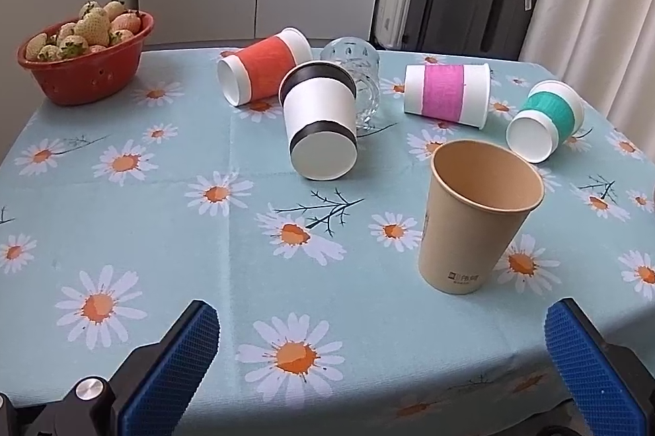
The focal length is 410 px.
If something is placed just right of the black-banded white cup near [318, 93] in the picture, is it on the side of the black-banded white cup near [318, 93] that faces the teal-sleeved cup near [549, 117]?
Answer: Yes
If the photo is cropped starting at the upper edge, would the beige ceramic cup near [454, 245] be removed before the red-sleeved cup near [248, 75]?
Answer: No
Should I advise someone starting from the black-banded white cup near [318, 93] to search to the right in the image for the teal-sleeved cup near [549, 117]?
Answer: Yes
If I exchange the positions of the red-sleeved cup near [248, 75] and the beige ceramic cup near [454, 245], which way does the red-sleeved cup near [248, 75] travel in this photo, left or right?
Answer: Right
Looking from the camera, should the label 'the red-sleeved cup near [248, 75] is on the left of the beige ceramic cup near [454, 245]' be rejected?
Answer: No
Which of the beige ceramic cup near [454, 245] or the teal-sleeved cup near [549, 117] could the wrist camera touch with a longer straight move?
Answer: The teal-sleeved cup
